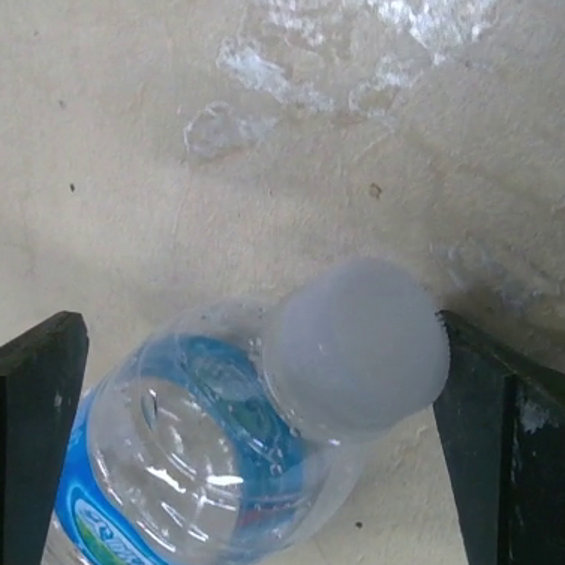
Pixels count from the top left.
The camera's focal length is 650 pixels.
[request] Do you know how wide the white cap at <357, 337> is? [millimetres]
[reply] 37 millimetres
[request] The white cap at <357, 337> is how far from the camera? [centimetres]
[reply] 12.5 centimetres
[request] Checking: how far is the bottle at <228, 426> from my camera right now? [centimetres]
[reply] 14.6 centimetres
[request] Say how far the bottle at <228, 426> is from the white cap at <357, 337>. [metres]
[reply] 0.040 metres
